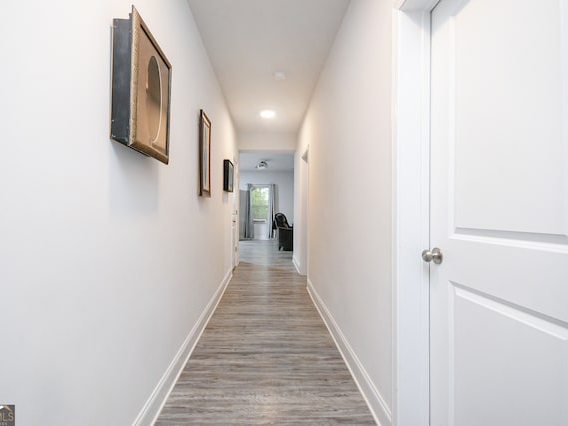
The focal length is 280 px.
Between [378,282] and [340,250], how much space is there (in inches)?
28.4

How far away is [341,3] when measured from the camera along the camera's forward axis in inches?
77.3

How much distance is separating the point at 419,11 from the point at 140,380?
2010 mm

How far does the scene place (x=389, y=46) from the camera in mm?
1320

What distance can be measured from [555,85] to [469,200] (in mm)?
381

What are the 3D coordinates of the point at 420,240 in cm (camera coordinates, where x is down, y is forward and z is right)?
(12, 119, 57)

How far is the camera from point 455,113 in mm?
1031

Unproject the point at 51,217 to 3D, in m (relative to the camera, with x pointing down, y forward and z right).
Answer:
(0.01, 0.69, -0.61)

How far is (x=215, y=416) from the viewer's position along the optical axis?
1.40m

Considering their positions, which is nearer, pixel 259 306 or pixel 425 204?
pixel 425 204

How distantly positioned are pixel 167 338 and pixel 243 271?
10.4ft

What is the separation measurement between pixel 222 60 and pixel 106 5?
6.31ft

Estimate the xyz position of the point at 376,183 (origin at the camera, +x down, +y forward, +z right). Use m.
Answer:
(-0.15, 1.45, 0.47)

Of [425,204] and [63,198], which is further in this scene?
[425,204]

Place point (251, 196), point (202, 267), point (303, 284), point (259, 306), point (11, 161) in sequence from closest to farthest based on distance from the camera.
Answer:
point (11, 161) < point (202, 267) < point (259, 306) < point (303, 284) < point (251, 196)

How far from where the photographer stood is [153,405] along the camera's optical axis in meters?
1.33

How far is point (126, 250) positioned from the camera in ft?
3.55

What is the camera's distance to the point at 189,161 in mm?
1986

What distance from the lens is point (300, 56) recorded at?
8.68ft

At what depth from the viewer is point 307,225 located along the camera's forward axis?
4.02m

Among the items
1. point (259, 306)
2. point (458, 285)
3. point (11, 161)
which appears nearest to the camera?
point (11, 161)

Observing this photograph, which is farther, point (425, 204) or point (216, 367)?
point (216, 367)

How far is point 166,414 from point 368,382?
42.5 inches
